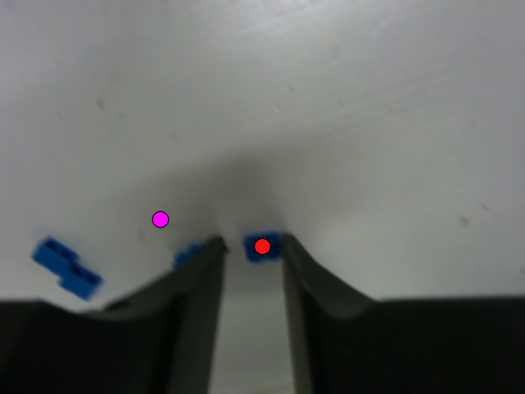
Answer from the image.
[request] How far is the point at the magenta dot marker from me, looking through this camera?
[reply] Around 150 millimeters
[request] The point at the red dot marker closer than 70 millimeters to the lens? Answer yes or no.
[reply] No
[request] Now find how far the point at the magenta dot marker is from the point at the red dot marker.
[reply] Around 49 millimeters
